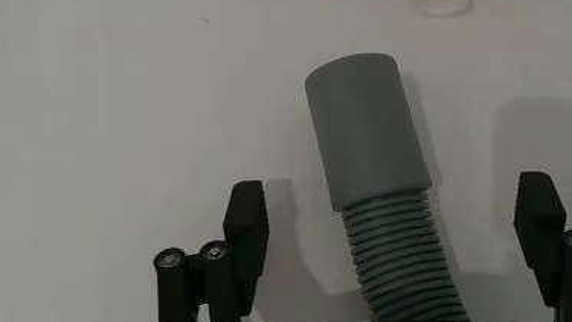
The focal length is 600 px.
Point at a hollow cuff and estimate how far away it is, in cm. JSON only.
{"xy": [365, 133], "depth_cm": 16.3}
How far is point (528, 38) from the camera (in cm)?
19.5
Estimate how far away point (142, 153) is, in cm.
18.0
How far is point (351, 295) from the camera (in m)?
0.162
